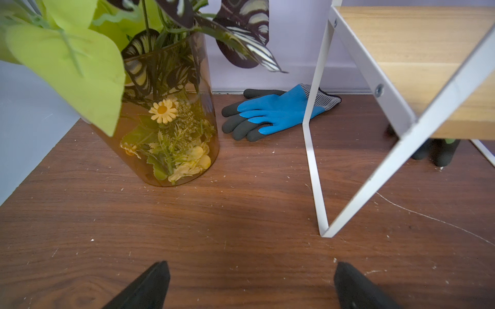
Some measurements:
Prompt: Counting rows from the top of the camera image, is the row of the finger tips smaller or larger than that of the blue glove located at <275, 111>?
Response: larger

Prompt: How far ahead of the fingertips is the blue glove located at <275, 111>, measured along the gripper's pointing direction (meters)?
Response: around 0.27 m

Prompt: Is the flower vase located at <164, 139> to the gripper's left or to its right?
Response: left

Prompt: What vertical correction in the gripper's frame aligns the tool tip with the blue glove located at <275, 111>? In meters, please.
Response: up 0.03 m

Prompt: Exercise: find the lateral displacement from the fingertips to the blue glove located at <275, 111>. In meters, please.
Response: right 0.05 m

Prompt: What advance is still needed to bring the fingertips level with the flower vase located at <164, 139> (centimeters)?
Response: around 13 cm

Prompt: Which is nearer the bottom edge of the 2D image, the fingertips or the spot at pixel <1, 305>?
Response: the spot at pixel <1, 305>

